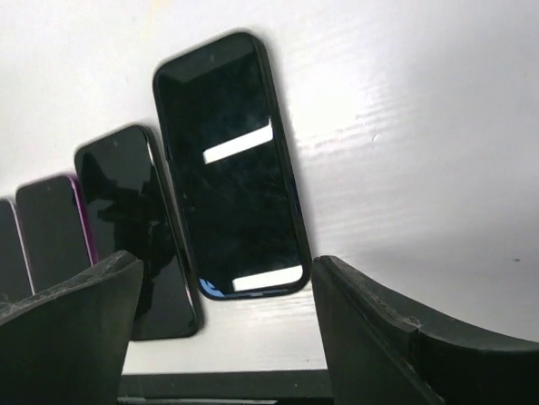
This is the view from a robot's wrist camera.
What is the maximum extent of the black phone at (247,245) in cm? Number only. 15.3
